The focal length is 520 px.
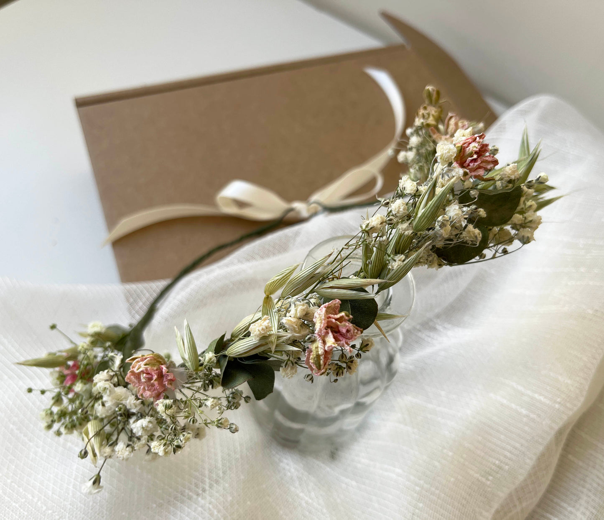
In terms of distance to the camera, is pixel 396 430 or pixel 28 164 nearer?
pixel 396 430

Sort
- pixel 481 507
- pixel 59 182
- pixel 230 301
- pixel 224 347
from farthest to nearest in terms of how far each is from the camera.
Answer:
pixel 59 182 > pixel 230 301 > pixel 481 507 > pixel 224 347

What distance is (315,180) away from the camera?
0.63 meters

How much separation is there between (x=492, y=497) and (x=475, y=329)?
138 millimetres

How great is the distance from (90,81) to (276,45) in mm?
280

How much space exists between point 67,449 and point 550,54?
0.74m

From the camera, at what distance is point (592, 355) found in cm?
39

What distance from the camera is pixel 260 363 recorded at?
11.8 inches

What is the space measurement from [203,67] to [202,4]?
0.42 feet

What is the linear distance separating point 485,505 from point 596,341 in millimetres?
147

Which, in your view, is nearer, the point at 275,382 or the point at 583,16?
the point at 275,382

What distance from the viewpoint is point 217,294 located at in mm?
434

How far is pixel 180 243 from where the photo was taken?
578mm

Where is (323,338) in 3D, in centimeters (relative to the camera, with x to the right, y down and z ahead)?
(1, 4, 25)

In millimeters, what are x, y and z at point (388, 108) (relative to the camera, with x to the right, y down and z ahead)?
(115, -201, 694)

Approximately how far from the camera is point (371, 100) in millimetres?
696

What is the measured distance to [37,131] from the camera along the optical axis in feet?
2.19

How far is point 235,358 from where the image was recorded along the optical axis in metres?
0.30

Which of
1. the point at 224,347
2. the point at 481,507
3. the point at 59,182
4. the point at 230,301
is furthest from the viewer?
the point at 59,182

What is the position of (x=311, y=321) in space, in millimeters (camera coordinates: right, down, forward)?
(5, 31, 268)

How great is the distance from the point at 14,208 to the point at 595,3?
740 millimetres

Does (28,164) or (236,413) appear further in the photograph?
(28,164)

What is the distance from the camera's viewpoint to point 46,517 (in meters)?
0.33
